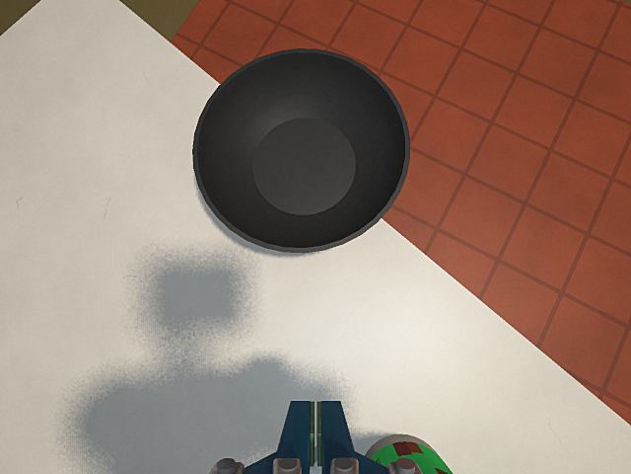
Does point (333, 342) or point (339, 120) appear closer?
point (333, 342)

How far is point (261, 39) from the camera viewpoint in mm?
298

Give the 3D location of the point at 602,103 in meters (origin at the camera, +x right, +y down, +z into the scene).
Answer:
(0.203, -0.095, 0.277)

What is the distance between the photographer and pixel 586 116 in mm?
275

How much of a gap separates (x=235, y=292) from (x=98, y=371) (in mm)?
101

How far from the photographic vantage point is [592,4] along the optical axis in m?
0.293

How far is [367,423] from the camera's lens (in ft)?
0.788

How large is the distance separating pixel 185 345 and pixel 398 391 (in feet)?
0.455

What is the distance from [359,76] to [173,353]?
21.6 cm

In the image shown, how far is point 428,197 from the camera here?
0.268 metres

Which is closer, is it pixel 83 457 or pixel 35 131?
pixel 83 457

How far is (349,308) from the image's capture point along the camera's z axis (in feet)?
0.834

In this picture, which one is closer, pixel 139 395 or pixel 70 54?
pixel 139 395

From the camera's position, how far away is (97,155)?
0.283 meters

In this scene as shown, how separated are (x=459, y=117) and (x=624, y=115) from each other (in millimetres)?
114

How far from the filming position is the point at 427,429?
0.238 meters

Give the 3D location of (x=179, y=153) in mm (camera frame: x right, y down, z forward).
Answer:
(-97, -60, 281)

